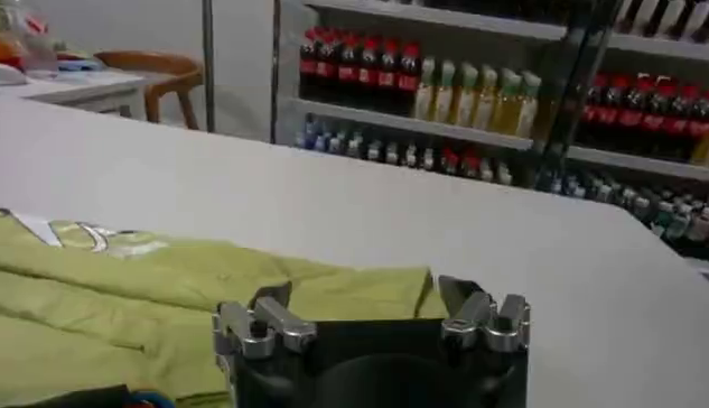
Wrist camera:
- depth of the shirt seen at 164,294: 31.1 cm
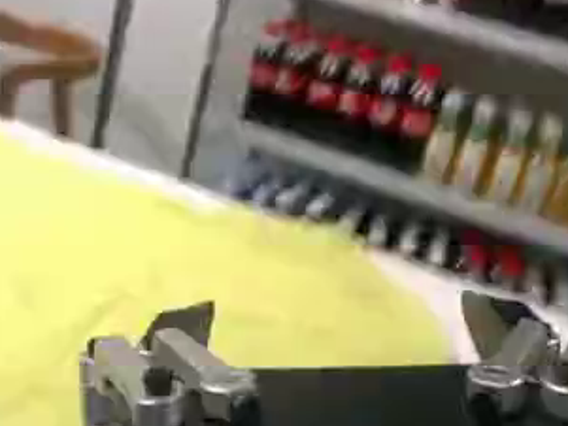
- depth of the point at 199,219: 45.9 cm
